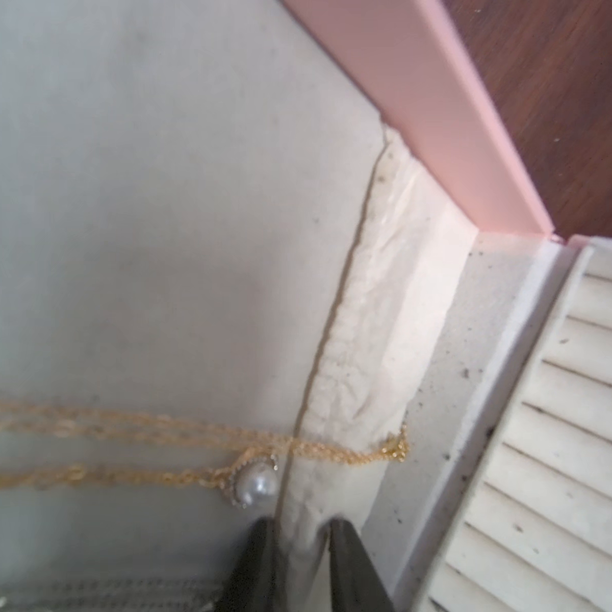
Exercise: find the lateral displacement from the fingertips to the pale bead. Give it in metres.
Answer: 0.010 m to the left
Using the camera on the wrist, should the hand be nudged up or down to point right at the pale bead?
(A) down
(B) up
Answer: (B)
